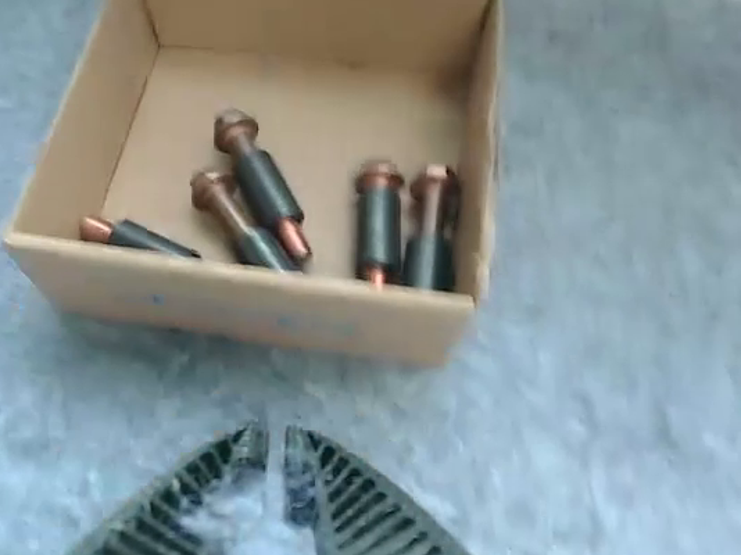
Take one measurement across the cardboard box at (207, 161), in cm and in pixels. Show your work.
Actual size ≈ 15.7 cm
Edge pixels: (42, 152), (494, 177)
Size in pixels = √((494 − 42)² + (177 − 152)²) = 453 px
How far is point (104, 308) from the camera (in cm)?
23.5
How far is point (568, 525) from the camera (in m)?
0.212
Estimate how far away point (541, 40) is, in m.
0.298
